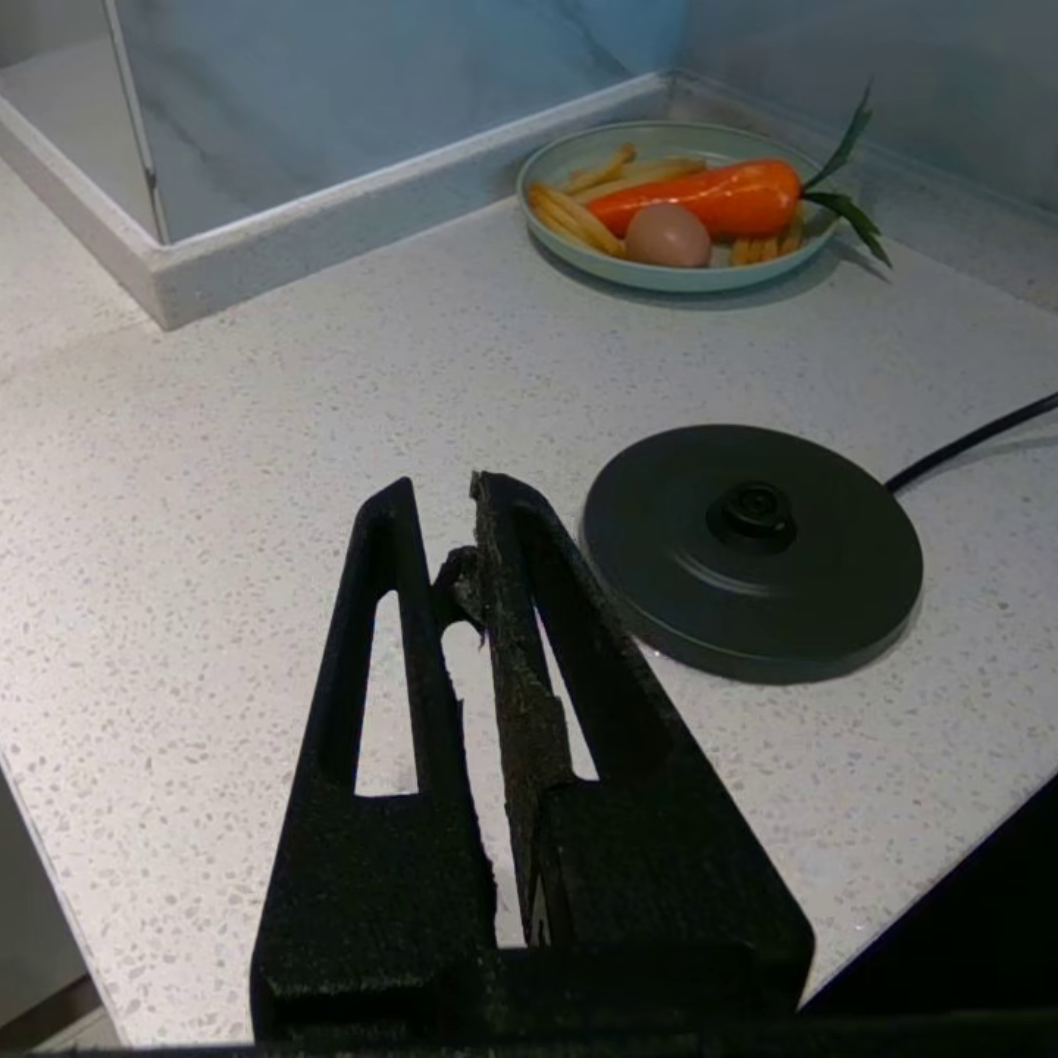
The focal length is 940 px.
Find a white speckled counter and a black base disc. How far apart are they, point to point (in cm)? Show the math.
White speckled counter: pixel (152, 470), depth ≈ 45.3 cm
Black base disc: pixel (756, 550), depth ≈ 37.5 cm
Gap in the image plane ≈ 26.4 cm
Depth gap = 45.3 - 37.5 = 7.8 cm
Straight-line distance = sqrt(gap in the image plane^2 + depth gap^2) = sqrt(26.4^2 + 7.8^2) = 27.5 cm
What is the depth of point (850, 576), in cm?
36.8
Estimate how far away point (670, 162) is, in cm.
61.5
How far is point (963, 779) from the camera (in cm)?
32.1
